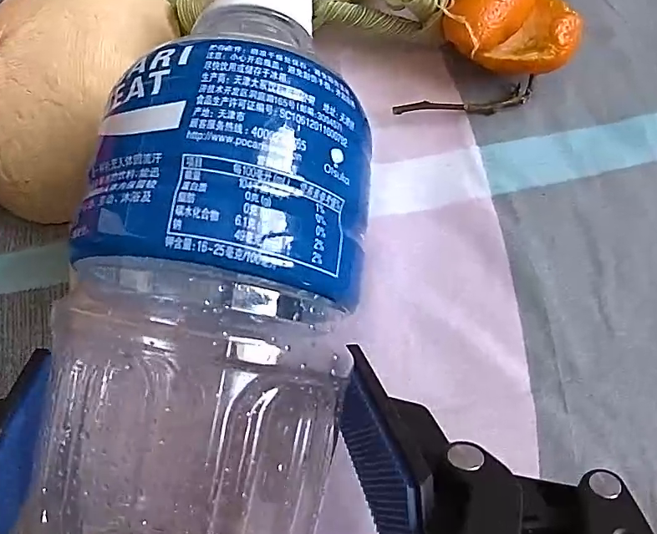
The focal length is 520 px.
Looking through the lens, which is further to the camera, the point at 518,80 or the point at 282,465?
the point at 518,80

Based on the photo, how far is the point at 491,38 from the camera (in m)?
0.132

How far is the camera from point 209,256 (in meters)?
0.088

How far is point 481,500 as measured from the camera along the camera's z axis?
7.4 cm

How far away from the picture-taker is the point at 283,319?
9.4 cm

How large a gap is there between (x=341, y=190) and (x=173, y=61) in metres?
0.044

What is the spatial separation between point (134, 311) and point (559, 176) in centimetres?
12.2

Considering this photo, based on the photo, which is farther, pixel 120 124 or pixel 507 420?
pixel 507 420

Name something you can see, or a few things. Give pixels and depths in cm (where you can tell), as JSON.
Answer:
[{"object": "twig", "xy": [465, 104], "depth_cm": 14.9}, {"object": "pale round fruit rind", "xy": [55, 92], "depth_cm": 12.1}, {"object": "empty clear Pocari Sweat bottle", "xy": [214, 276]}]

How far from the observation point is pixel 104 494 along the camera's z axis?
0.078 m

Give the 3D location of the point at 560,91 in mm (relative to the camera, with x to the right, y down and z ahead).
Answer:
(78, -53, 147)

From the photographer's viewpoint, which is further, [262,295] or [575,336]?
[575,336]

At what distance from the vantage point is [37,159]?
12.5cm

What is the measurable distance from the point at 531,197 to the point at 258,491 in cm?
10.7

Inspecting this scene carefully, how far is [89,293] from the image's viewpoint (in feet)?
0.293

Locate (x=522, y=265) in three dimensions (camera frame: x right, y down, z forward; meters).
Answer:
(0.055, 0.000, 0.137)

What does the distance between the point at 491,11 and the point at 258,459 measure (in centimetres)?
13.1

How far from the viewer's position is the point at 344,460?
0.130 m
